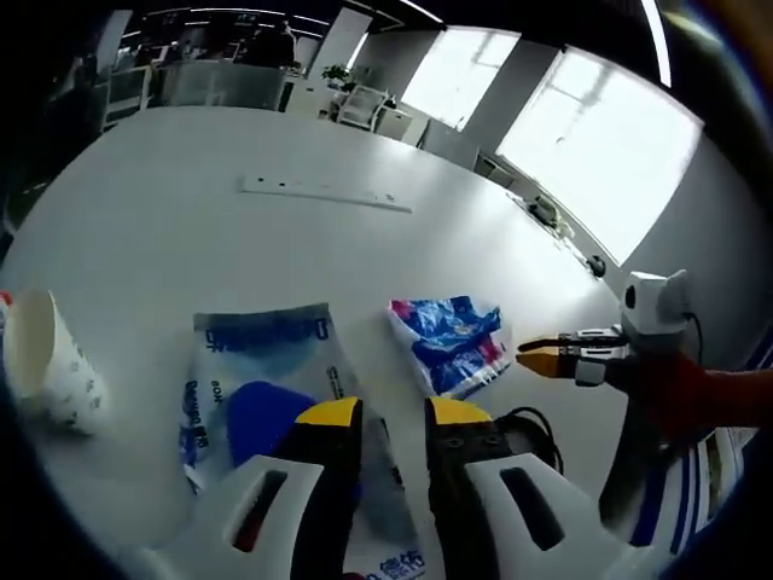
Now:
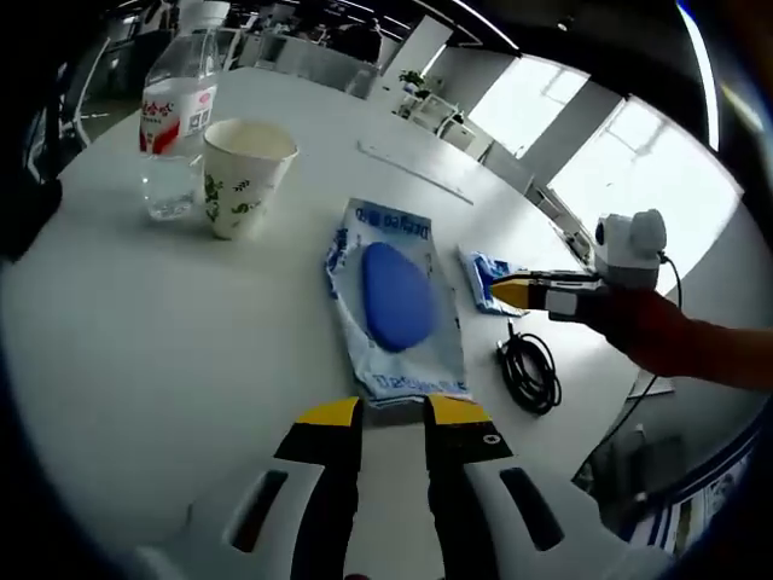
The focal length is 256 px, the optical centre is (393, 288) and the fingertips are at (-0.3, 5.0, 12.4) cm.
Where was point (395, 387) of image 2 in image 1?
out of view
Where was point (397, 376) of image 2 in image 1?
out of view
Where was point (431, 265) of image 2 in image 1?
[340, 383]
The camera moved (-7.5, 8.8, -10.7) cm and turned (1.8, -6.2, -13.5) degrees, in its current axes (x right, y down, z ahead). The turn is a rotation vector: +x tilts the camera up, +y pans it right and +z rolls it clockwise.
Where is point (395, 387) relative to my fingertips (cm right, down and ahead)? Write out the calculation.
Match in image 1: out of view, so can't triangulate
Estimated depth ≈ 15.1 cm
Right of the camera ≈ 0.1 cm
Down from the camera ≈ 6.2 cm
Offset = (right, down, depth) - fingertips = (0.1, 6.2, 15.1) - (-0.3, 5.0, 12.4) = (0.4, 1.2, 2.7) cm
Between the fingers? no
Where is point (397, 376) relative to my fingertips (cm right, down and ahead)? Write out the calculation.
Match in image 1: out of view, so can't triangulate
Estimated depth ≈ 16.6 cm
Right of the camera ≈ 0.2 cm
Down from the camera ≈ 6.0 cm
Offset = (right, down, depth) - fingertips = (0.2, 6.0, 16.6) - (-0.3, 5.0, 12.4) = (0.5, 1.0, 4.2) cm
Between the fingers? no
